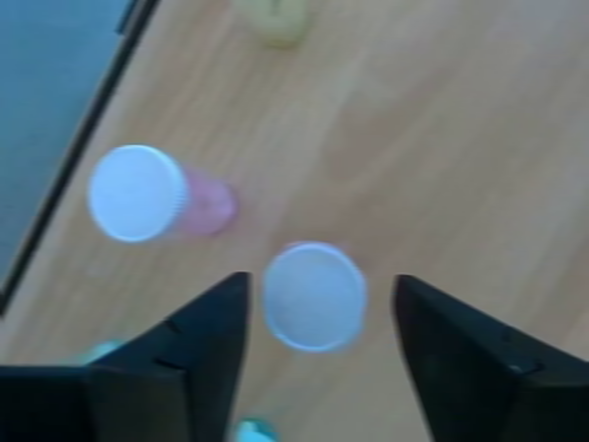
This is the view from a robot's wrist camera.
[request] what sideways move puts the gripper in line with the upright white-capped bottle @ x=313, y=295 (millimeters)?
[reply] Left: 4 mm
